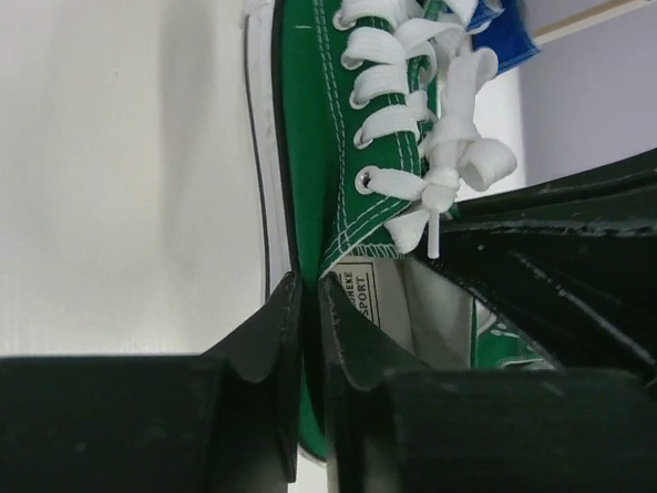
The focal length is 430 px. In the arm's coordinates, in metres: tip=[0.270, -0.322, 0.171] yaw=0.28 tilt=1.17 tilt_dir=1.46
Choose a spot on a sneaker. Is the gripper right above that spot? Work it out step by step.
Sneaker: pixel (350, 39)
Where the gripper would land: (147, 287)
Gap right in the image ≈ 0.003 m
Gap up in the image ≈ 0.083 m
Image right, in the arm's axes = (cos(yaw), sin(yaw)) = (cos(0.28), sin(0.28)) = (0.961, 0.276)
Image up, in the arm's axes = (-sin(yaw), cos(yaw)) = (-0.276, 0.961)
Move = gap right × image right + gap up × image up = 0.003 × (0.961, 0.276) + 0.083 × (-0.276, 0.961) = (-0.020, 0.081) m
Target = tip + move = (0.270, -0.322) + (-0.020, 0.081) = (0.250, -0.241) m
Length of the move = √((-0.020)² + 0.081²) = 0.083 m
Lined up (within 0.02 m)? 0.083 ≥ 0.02, so no
